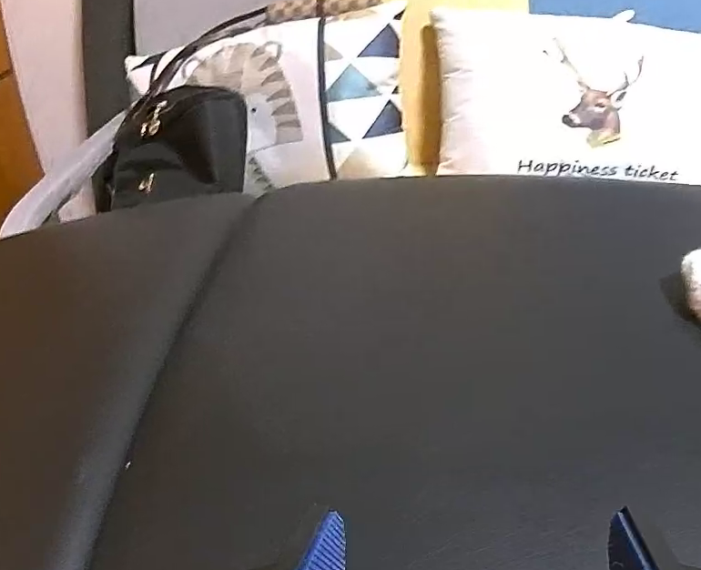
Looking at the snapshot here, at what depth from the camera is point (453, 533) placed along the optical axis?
230mm

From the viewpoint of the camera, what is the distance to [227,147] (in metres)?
0.834

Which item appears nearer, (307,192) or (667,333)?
(667,333)

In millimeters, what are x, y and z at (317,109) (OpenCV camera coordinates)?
(-62, -282, 879)

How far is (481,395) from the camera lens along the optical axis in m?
0.305

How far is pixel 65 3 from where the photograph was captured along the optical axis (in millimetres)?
1234

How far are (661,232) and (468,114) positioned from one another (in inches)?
19.90

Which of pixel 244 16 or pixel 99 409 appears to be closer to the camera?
pixel 99 409

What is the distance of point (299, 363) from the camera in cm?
35.8

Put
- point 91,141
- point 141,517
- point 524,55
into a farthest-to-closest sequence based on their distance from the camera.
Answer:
point 91,141
point 524,55
point 141,517

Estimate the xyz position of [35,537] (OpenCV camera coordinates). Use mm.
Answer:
(-199, 137, 276)

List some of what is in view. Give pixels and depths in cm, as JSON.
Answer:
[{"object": "black padded bench", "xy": [391, 331], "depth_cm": 36.9}]

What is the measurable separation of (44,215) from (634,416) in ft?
2.747

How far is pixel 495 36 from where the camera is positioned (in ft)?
2.714

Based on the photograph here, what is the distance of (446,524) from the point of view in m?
0.235

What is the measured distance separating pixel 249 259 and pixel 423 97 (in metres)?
0.589

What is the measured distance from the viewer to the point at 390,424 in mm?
300

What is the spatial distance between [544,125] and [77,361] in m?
0.731
